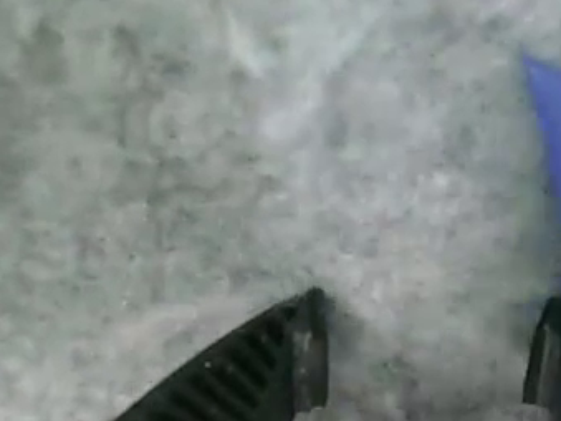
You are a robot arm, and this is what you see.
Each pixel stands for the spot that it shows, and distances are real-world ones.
dist the spot at (37, 415) to the spot at (295, 136):
3 inches
the spot at (240, 297) camera range:
6 inches
depth reading for the spot at (270, 242):
5 inches
the spot at (252, 340) distance to camera:
4 inches
3D dist the spot at (252, 340) to the spot at (240, 297):
1 inch
